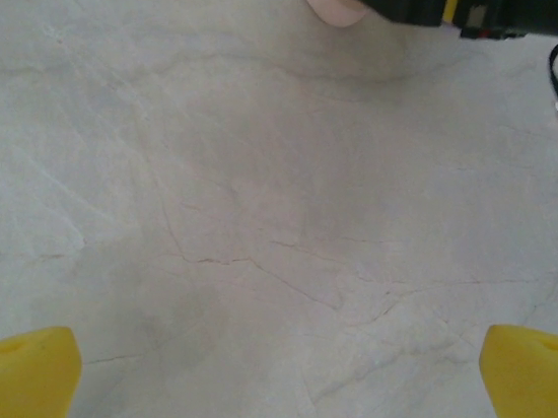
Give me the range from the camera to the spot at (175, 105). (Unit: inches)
8.4 inches
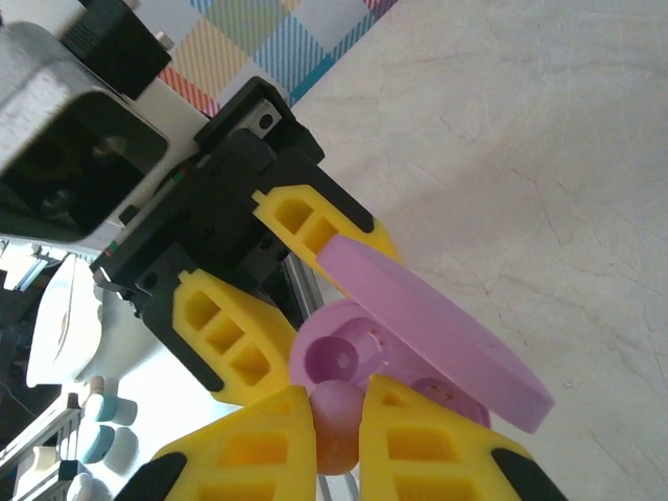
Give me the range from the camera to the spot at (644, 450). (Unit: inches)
9.6 inches
